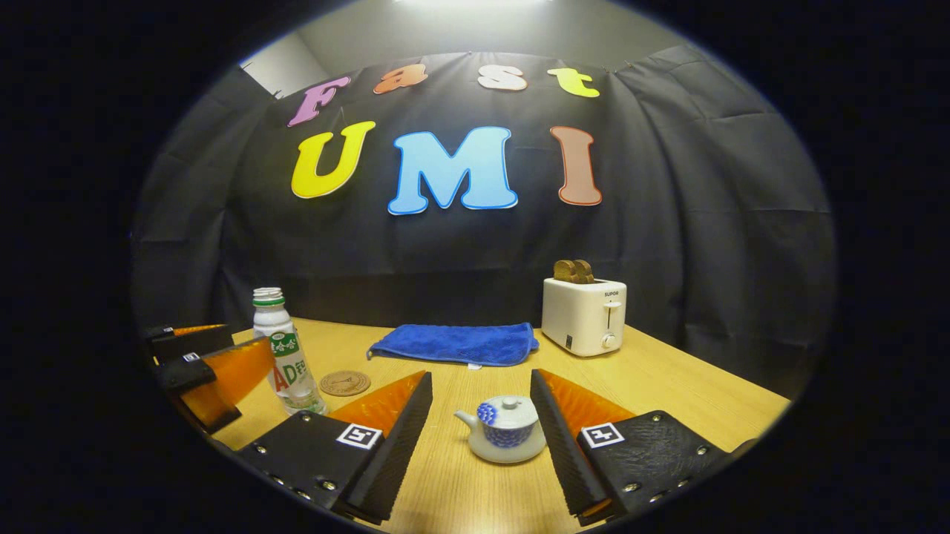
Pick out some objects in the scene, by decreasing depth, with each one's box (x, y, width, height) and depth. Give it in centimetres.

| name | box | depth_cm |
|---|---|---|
| colorful letter | [550, 126, 52, 79] | 63.5 |
| colorful letter | [387, 127, 131, 88] | 61.2 |
| colorful letter | [291, 121, 85, 77] | 57.2 |
| blue towel | [367, 323, 172, 43] | 46.5 |
| white toaster | [542, 278, 84, 79] | 41.6 |
| round wooden coaster | [319, 371, 51, 25] | 31.4 |
| blue and white teapot | [454, 395, 92, 69] | 16.0 |

